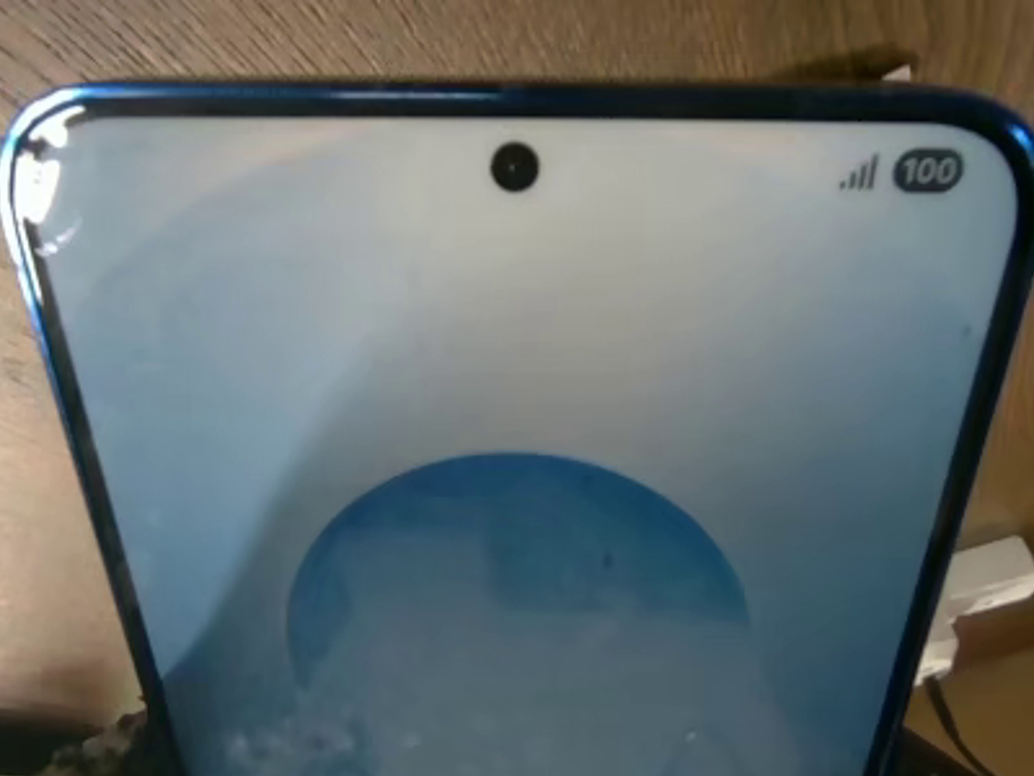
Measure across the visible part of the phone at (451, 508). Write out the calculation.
Real span ≈ 7.5 cm
Edges: (91, 508), (962, 508)
Apparent span = 962 - 91 = 871 px
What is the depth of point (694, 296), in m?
0.063
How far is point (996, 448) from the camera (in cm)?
36.5
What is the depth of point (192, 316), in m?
0.065
